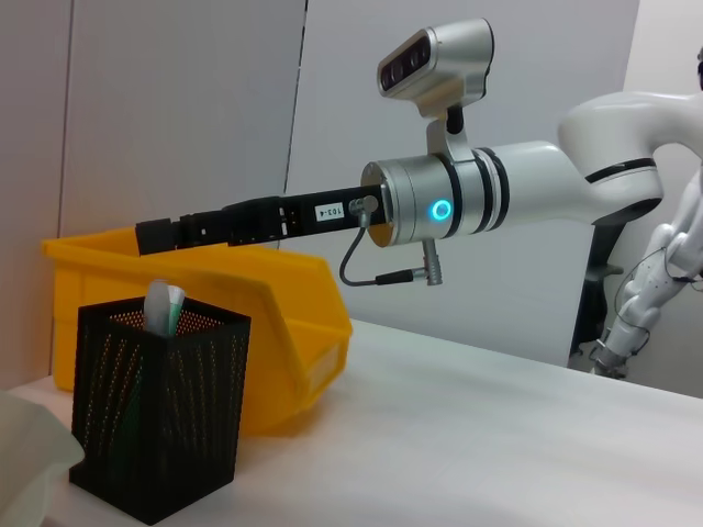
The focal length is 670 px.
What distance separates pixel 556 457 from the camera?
537 millimetres

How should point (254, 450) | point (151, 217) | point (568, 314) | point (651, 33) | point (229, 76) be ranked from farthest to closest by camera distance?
1. point (651, 33)
2. point (568, 314)
3. point (229, 76)
4. point (151, 217)
5. point (254, 450)

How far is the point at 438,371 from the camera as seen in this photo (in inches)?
27.92

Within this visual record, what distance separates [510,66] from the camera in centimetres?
81.2

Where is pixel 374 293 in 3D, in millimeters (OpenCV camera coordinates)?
(40, 37, 896)

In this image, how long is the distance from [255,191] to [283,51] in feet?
0.585

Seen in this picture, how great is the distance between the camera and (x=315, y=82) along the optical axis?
87.8cm

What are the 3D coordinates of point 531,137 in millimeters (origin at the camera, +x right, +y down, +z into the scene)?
(227, -157, 820)

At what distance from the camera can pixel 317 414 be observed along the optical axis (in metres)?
0.556

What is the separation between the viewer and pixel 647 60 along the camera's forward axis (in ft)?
7.759

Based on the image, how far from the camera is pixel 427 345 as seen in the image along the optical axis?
31.60 inches

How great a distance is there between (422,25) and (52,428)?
0.660 m

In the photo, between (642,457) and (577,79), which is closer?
(642,457)

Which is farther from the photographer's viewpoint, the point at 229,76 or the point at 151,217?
the point at 229,76

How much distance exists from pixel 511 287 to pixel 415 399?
283 mm

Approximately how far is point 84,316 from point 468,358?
19.34 inches

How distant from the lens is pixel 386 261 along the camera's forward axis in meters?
0.886

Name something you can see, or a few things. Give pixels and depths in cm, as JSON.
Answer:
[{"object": "small white sticker", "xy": [330, 208], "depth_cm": 40.7}]
